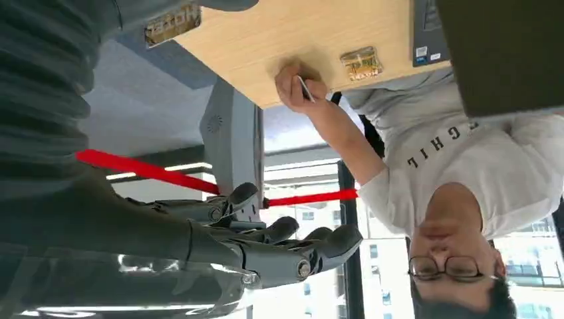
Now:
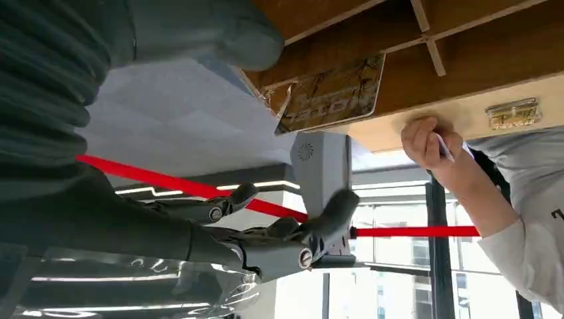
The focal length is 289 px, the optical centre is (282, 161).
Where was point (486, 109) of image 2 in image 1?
[340, 57]
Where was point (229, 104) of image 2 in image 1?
[136, 78]
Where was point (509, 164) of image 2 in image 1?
[383, 125]
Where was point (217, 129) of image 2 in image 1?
[124, 107]
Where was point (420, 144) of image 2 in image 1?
[287, 86]
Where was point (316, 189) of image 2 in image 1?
[225, 160]
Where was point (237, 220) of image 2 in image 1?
hidden
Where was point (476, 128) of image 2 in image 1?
[338, 78]
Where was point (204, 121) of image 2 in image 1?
[108, 97]
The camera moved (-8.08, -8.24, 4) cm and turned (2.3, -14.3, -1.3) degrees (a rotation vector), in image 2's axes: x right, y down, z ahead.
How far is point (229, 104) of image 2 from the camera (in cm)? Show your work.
Match in image 1: (136, 78)
Lens distortion: small
With the camera's turn undone = (136, 78) rotated by (-2.3, 14.3, 1.3) degrees = (220, 95)
Disparity in x = 220 − 229 = -9 px, too small to triangulate
Estimated depth ≈ 209.8 cm
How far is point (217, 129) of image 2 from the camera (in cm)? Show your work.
Match in image 1: (124, 107)
Lens distortion: small
With the camera's turn undone = (124, 107) rotated by (-2.3, 14.3, 1.3) degrees = (210, 121)
Disparity in y = 121 − 129 = -8 px, too small to triangulate
Estimated depth ≈ 253.8 cm
